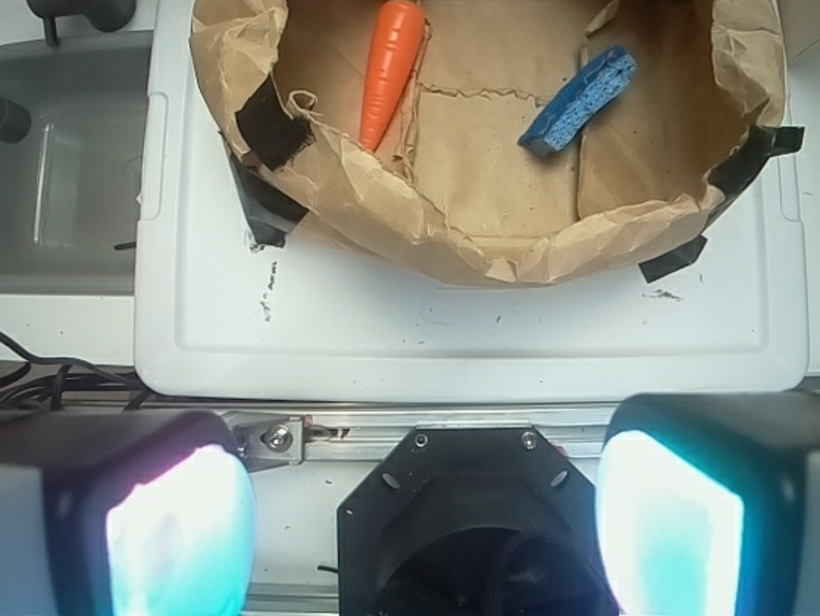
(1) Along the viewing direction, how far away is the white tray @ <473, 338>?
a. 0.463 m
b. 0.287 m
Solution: b.
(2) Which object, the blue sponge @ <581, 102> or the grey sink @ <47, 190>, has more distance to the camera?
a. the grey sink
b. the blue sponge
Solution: a.
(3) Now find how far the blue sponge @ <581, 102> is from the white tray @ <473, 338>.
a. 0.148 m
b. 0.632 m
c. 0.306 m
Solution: a.
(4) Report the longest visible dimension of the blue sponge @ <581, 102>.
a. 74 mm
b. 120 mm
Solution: a.
